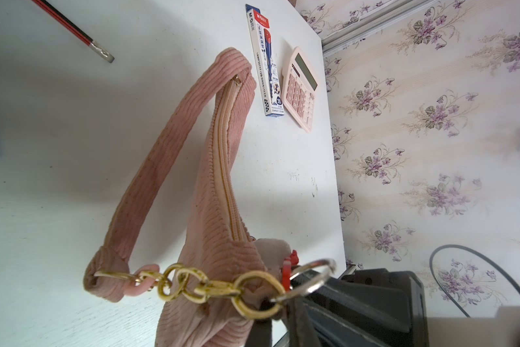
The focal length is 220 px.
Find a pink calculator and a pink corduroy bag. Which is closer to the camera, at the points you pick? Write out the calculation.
Pink calculator: at (299, 80), depth ≈ 50.0 cm
Pink corduroy bag: at (223, 247), depth ≈ 11.0 cm
Depths: 11.0 < 50.0
Answer: pink corduroy bag
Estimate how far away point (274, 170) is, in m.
0.435
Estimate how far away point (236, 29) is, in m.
0.385
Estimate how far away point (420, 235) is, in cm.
67.2
